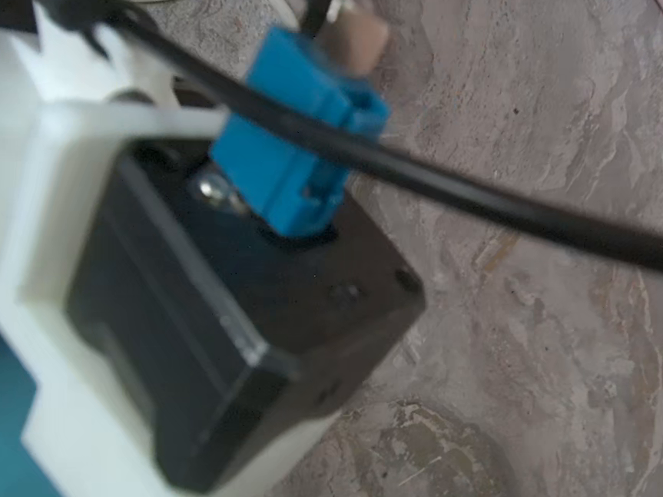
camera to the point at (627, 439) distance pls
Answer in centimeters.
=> 27.2
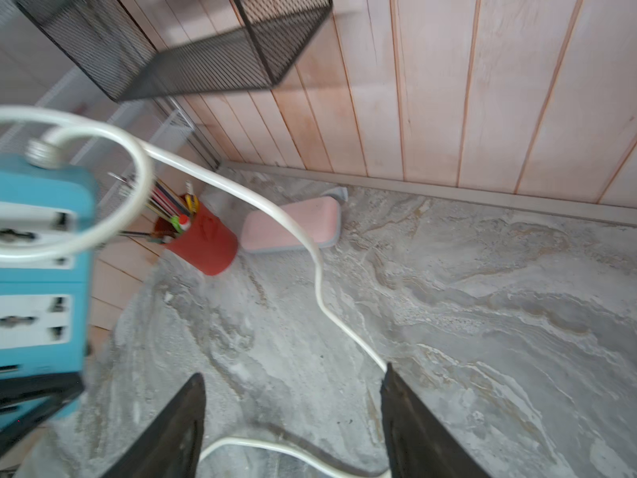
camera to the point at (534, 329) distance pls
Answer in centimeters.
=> 29.2
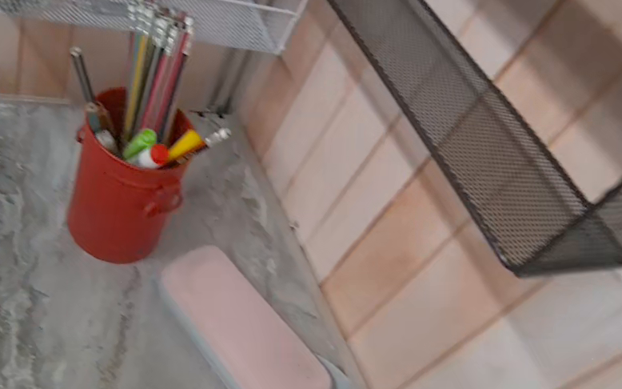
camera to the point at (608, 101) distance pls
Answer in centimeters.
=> 40.6
